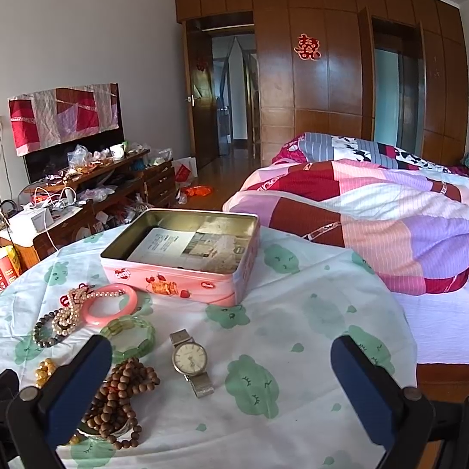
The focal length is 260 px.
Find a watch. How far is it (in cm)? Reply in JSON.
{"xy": [189, 358], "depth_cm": 23.1}
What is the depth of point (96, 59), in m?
1.46
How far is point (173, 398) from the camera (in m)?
0.21
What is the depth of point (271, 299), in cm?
31.4
